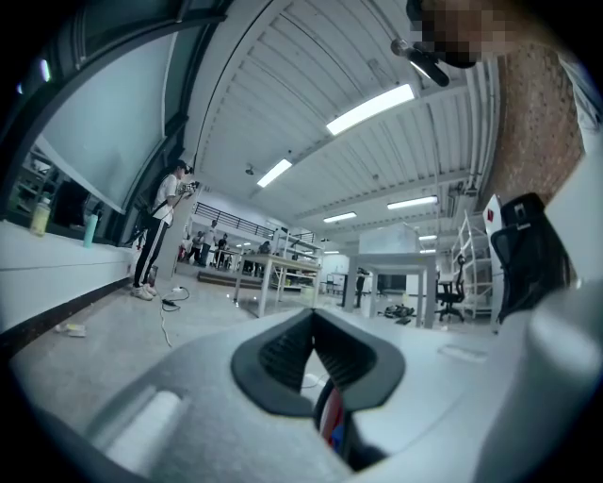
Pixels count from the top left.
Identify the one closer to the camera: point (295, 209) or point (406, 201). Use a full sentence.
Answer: Between point (295, 209) and point (406, 201), the one that comes first in depth is point (406, 201).
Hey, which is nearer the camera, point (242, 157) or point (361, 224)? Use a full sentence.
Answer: Of the two, point (242, 157) and point (361, 224), the one nearest the camera is point (242, 157).
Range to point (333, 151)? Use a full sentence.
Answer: In this image, the depth of point (333, 151) is roughly 7.6 ft.
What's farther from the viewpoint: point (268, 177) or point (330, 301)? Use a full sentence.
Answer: Comparing point (330, 301) and point (268, 177), the more distant object is point (330, 301).
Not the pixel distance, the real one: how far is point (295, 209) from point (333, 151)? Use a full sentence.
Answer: A straight line from point (295, 209) to point (333, 151) would be 8.6 ft long.
